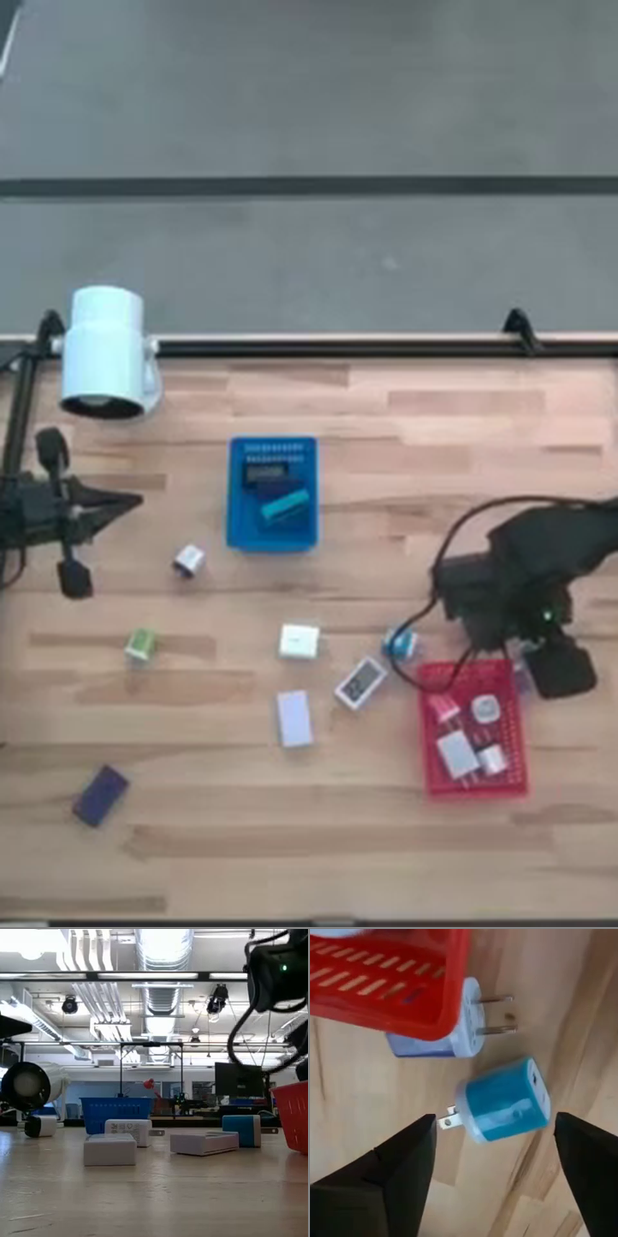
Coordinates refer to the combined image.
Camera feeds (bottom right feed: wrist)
gripper advance to level with the red tray at x=331, y=980: 1.2 cm
vertical aim offset for the red tray at x=331, y=980, gripper frame: up: 5.4 cm
the red tray at x=331, y=980 lateral side: left
